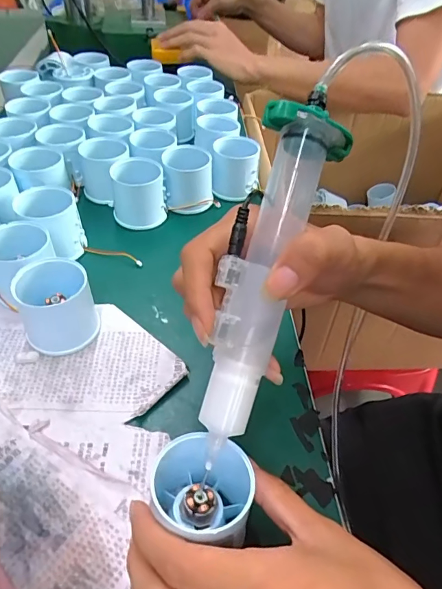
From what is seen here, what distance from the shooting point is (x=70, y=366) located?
311 millimetres

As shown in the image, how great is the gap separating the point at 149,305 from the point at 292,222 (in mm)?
167

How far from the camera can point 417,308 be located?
33.5 centimetres

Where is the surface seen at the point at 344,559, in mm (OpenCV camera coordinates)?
(55, 119, 190)

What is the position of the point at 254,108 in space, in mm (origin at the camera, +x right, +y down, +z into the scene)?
(57, -312, 711)

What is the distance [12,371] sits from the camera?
30.7cm

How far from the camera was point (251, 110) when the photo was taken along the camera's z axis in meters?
0.71

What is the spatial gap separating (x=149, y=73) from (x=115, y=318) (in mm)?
426

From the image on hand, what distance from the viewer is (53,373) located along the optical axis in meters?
0.31

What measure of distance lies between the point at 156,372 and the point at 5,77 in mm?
488

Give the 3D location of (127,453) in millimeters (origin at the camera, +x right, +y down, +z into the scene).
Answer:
(-59, 101, 269)

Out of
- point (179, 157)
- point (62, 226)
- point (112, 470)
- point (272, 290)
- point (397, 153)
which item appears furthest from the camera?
point (397, 153)

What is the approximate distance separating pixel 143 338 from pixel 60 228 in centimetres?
12.7

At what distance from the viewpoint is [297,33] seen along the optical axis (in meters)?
1.06

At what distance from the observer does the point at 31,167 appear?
413mm

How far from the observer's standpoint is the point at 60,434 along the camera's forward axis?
0.28 metres

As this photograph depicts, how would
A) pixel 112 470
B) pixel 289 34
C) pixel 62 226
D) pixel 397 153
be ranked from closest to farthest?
1. pixel 112 470
2. pixel 62 226
3. pixel 397 153
4. pixel 289 34

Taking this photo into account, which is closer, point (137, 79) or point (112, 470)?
point (112, 470)

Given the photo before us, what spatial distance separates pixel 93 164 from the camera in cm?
43.3

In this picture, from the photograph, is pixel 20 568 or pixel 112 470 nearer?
pixel 20 568

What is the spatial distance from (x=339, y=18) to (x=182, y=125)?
554 mm

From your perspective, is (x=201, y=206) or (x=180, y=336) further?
(x=201, y=206)

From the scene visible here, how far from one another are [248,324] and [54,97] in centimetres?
46.5
